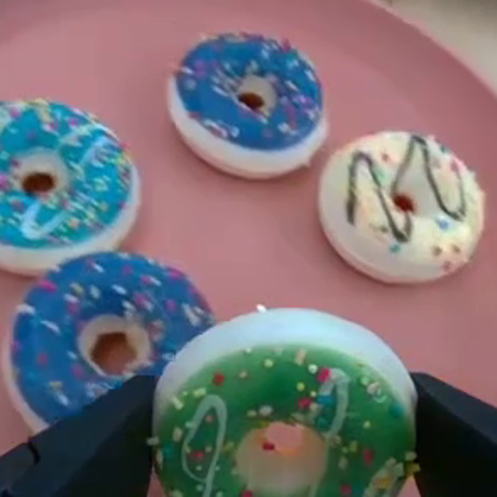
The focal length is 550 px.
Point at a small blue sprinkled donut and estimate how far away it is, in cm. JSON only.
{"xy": [247, 97], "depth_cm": 16.1}
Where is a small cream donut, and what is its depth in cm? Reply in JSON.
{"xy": [401, 191], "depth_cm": 15.2}
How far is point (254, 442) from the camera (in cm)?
9.6
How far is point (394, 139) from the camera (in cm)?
15.9
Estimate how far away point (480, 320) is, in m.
0.150
